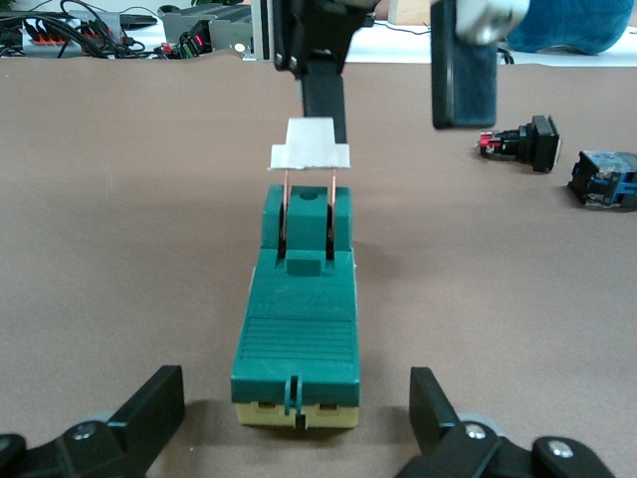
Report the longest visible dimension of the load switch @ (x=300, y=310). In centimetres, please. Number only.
10.8
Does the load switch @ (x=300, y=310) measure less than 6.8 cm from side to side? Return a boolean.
True
